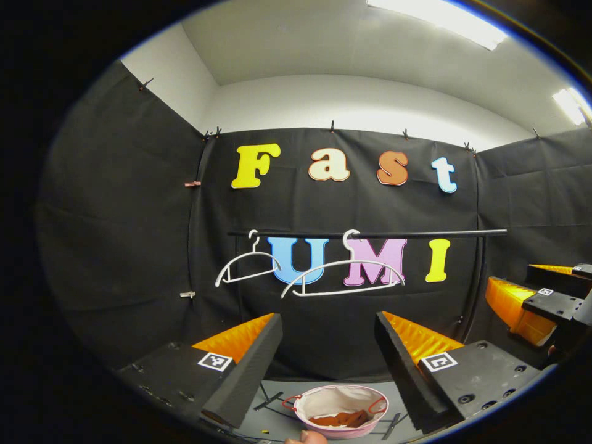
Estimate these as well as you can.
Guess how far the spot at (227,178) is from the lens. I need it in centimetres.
113.6 centimetres

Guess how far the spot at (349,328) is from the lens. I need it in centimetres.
91.0 centimetres

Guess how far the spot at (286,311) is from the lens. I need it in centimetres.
98.4 centimetres

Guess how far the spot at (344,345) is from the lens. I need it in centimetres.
90.2 centimetres

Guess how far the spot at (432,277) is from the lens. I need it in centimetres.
87.1 centimetres

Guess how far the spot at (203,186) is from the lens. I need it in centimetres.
114.4 centimetres

